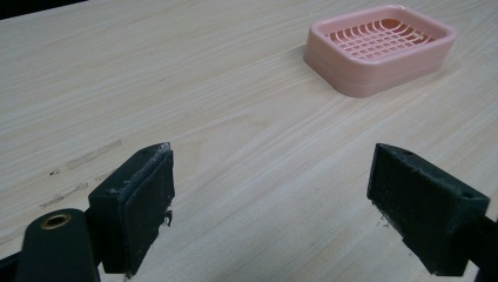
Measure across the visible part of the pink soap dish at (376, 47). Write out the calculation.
Physical span ≈ 13.1 cm
Opposite edges: (311, 66), (453, 31)
Apparent span = sqrt((453 - 311)^2 + (66 - 31)^2) = 146 px
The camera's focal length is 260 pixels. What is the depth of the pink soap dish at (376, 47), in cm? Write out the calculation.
Depth = focal length * physical span / apparent span = 260 * 13.1 / 146 = 23.3 cm
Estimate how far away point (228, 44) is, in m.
0.285
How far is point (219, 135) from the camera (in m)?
0.199
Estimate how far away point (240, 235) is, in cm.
14.9
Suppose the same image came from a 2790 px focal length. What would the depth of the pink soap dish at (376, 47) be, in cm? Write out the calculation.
Depth = focal length * physical span / apparent span = 2790 * 13.1 / 146 = 250.3 cm
